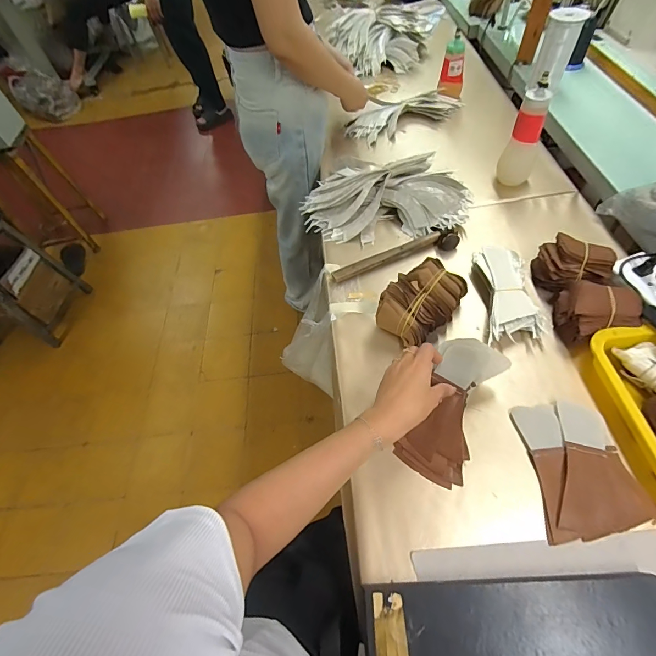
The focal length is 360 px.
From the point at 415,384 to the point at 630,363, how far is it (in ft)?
1.042

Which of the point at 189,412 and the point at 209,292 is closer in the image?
the point at 189,412

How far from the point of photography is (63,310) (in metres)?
1.585

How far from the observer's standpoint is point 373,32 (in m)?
1.107

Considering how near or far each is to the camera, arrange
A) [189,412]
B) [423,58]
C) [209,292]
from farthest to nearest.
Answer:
[209,292], [189,412], [423,58]

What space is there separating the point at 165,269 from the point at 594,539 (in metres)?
1.809

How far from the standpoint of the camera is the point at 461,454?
46.7cm

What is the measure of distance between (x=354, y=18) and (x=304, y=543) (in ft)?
4.542

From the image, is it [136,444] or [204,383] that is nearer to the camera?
[136,444]

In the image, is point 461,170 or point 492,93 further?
point 492,93

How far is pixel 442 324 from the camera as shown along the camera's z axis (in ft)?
1.925

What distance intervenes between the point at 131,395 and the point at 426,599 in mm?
1300

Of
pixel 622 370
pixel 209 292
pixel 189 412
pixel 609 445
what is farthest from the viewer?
pixel 209 292

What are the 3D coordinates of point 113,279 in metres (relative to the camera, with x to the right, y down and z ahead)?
(-1.029, -0.231, 1.746)

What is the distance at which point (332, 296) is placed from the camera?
656 millimetres

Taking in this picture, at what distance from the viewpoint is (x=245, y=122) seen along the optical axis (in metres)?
0.825

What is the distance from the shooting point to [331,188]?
2.491 ft

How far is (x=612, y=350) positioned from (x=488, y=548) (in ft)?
1.066

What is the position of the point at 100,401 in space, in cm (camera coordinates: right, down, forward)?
(-84.7, 27.3, 135.8)

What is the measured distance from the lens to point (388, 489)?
464mm

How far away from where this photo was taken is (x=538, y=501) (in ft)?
1.440

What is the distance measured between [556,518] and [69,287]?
6.147 ft

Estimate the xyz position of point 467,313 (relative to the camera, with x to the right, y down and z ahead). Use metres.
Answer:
(0.233, -0.023, 0.610)
